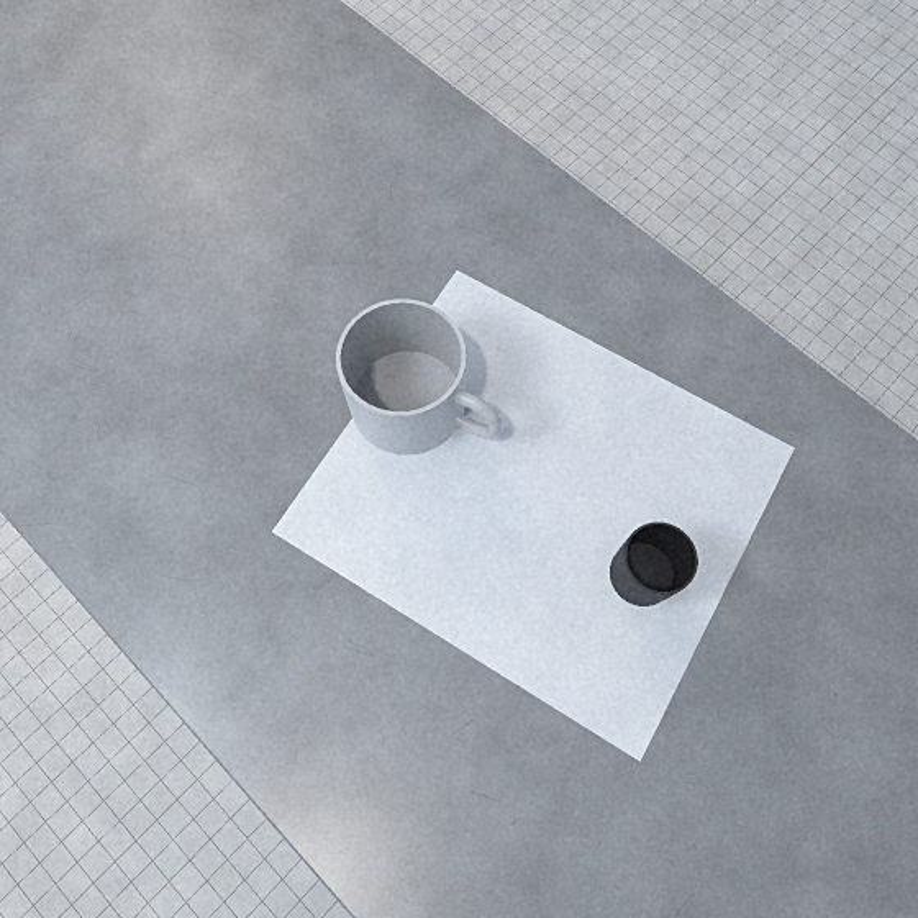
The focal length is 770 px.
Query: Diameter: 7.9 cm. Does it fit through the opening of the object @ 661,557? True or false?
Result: False.
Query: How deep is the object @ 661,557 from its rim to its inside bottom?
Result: 5.0 cm.
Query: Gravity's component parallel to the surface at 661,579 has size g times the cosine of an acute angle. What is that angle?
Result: 89°.
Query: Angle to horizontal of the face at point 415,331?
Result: 90°.
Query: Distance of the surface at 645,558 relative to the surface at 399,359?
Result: 23.9 cm.
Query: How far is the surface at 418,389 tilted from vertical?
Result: 90°.
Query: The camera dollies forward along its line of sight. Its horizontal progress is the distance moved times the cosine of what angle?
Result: 71°.
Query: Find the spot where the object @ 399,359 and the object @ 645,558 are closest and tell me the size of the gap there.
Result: 11.3 cm.
